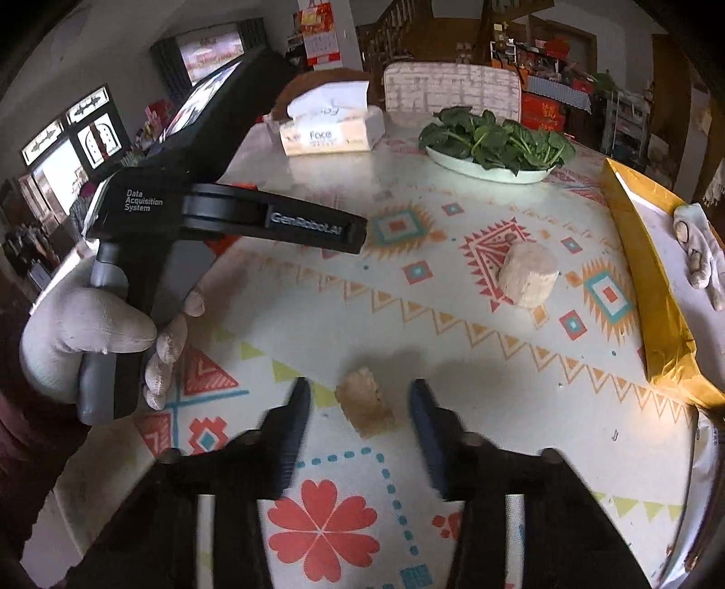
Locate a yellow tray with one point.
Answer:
(644, 272)

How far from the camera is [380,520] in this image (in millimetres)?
98

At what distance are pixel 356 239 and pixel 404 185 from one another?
165mm

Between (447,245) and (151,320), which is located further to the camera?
(447,245)

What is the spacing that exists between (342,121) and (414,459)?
38.1 cm

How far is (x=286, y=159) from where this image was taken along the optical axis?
0.379 metres

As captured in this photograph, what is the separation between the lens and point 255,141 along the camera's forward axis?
529 millimetres

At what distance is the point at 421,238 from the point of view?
205 mm

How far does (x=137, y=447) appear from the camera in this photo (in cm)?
12.9

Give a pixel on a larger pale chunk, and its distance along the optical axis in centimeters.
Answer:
(528,274), 13.1 centimeters

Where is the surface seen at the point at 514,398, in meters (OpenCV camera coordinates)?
(0.080, 0.044, 0.121)

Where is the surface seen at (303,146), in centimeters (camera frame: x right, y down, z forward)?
(-8.0, -24.6, 35.2)

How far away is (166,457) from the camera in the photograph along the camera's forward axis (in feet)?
0.196

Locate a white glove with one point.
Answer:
(698, 249)

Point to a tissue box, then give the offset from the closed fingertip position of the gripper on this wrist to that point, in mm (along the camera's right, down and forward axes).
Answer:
(331, 127), offset (-38, -289, 189)

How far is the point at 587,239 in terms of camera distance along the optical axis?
0.181 m

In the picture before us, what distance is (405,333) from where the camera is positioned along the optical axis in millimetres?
157

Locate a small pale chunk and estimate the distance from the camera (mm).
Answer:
[365, 403], 114 mm

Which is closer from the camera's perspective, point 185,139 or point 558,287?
point 185,139

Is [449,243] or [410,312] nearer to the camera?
[410,312]

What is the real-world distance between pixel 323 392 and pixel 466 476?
91 millimetres

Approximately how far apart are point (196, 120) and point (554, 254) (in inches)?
9.50
